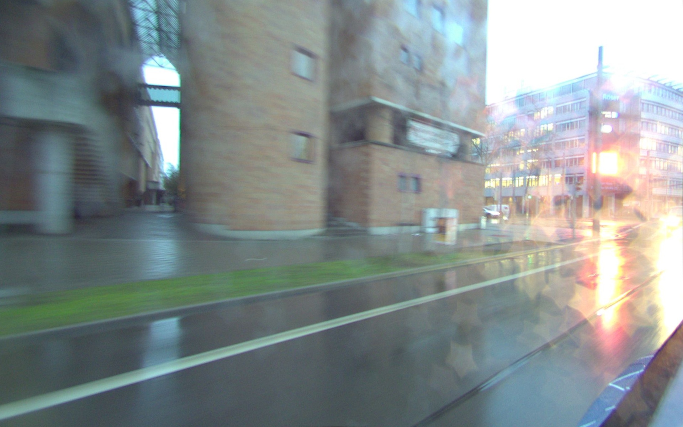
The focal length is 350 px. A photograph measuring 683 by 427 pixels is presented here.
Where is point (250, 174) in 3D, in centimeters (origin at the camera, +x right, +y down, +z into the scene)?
(-330, -128, 1358)

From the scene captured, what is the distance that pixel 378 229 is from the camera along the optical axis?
1766 cm

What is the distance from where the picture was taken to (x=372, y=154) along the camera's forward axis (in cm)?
1734

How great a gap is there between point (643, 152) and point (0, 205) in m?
84.2

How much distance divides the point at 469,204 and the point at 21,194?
2323 centimetres

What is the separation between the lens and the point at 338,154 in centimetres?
1919

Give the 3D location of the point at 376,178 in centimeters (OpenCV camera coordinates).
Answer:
(199, -150, 1750)

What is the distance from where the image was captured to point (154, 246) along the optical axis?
10.4 metres

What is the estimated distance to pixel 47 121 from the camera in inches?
427

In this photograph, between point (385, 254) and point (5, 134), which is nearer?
point (385, 254)

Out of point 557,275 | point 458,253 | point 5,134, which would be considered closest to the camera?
point 557,275

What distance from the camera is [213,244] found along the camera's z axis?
452 inches

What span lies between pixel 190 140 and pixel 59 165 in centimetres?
490

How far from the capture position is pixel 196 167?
1435cm

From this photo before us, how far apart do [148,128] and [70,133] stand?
62.7 metres

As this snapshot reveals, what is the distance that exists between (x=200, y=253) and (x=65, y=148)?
7.88 meters

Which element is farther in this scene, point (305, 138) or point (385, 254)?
point (305, 138)

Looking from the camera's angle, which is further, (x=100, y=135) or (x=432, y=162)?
(x=432, y=162)

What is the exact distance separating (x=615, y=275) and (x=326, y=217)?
1329 cm

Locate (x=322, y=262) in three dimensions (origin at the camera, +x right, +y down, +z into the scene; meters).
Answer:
(-0.39, 1.36, 9.41)

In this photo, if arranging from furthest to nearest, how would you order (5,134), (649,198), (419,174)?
1. (649,198)
2. (419,174)
3. (5,134)

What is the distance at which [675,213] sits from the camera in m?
24.3

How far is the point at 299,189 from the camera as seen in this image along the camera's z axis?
47.2 ft
